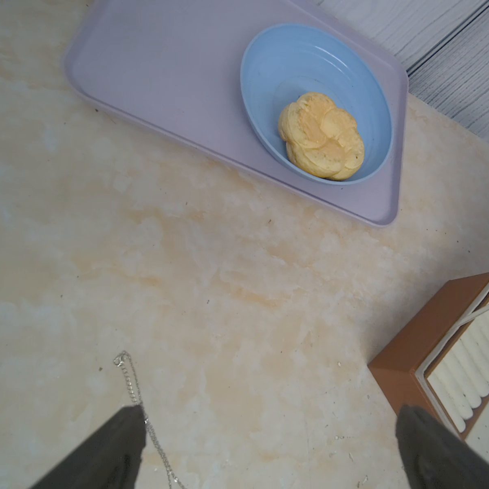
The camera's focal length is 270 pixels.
The off-center distance of the blue plate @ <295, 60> from the gripper centerline is 4.1 centimeters to the right.
From the end effector fingertips to the lilac tray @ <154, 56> it is 32.6 centimeters.
Taken left-right from the claw, the yellow bun @ <317, 128> is located 5.7 centimeters to the right.
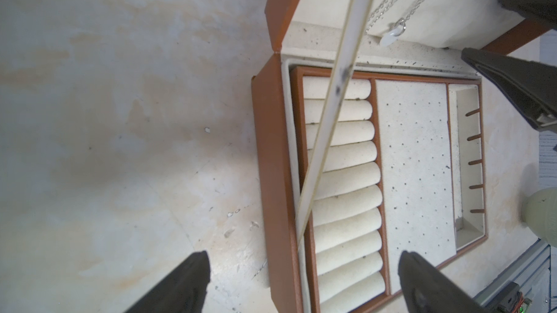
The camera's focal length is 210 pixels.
The off-center distance of the lid from the gripper centerline is 12.3 centimeters to the right.
